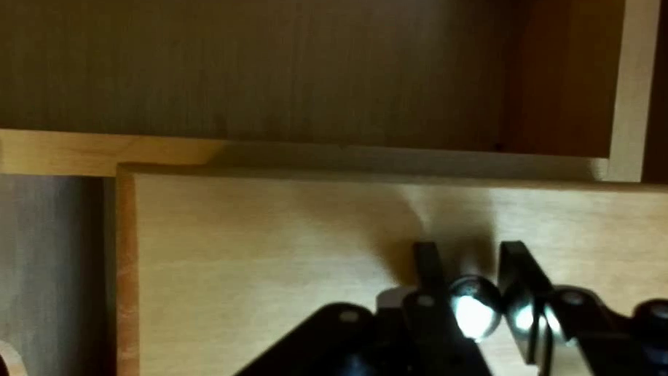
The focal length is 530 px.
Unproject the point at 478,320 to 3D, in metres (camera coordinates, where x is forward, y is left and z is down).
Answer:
(0.155, -0.043, 0.040)

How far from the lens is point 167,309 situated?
164 millimetres

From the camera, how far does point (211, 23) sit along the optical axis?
1.226 feet

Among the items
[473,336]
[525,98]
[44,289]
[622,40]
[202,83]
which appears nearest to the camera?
[473,336]

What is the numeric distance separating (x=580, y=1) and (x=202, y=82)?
0.24m

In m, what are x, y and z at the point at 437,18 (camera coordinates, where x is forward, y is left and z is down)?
(0.384, -0.075, -0.122)

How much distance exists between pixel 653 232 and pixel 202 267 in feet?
0.48

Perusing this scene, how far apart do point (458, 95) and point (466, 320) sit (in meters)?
0.26

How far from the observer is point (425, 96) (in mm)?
382

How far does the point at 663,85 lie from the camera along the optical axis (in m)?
0.35

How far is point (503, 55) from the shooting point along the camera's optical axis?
0.39m

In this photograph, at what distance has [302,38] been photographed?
0.38 m

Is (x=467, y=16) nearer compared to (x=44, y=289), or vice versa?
(x=44, y=289)

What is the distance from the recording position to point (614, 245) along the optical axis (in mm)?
169

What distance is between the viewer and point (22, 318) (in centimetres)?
25.7

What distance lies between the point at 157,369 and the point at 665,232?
169 mm

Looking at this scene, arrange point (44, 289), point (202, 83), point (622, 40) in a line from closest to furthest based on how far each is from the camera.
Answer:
point (622, 40) → point (44, 289) → point (202, 83)

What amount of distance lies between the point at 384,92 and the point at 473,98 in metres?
0.07

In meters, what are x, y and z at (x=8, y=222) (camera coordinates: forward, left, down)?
(0.246, 0.142, 0.016)

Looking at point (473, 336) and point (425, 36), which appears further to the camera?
point (425, 36)

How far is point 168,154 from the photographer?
0.769 feet

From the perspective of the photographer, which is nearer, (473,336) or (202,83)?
(473,336)

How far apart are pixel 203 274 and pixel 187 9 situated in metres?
0.26
